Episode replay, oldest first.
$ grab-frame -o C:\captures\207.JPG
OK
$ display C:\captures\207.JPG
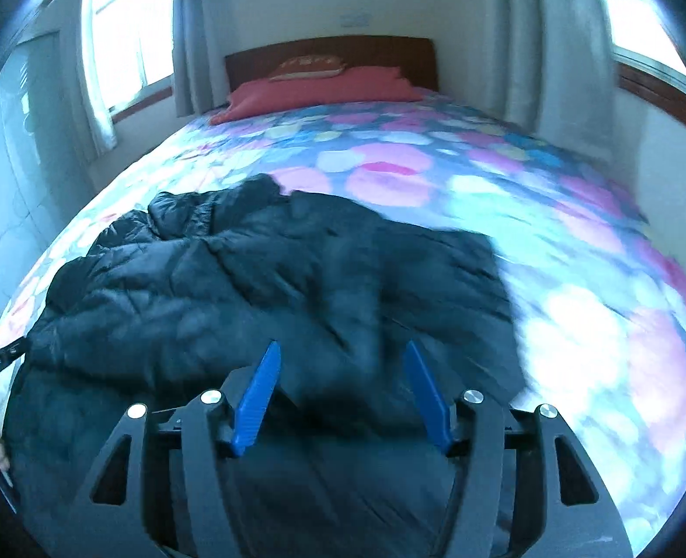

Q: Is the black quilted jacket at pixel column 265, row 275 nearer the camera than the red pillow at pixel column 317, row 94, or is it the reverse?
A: black quilted jacket
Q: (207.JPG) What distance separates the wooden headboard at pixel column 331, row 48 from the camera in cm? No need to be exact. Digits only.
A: 110
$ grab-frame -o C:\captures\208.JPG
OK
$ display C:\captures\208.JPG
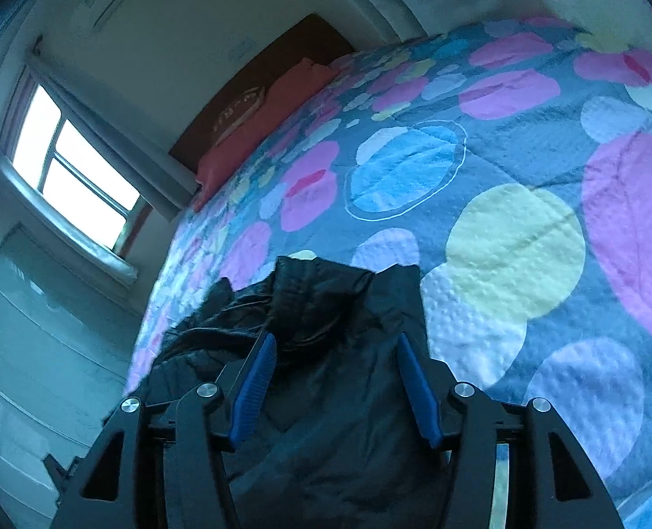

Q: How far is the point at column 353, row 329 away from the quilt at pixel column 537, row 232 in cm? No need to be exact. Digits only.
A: 13
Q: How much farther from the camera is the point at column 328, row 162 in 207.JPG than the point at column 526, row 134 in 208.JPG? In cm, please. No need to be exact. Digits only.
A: 24
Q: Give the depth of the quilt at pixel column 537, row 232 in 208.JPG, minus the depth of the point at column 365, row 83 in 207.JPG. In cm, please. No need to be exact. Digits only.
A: -85
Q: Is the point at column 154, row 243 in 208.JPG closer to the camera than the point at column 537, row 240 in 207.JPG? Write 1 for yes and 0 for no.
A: 0
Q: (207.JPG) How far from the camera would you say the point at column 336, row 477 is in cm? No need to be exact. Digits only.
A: 10
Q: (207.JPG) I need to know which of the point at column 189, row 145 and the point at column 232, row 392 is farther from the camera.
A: point at column 189, row 145
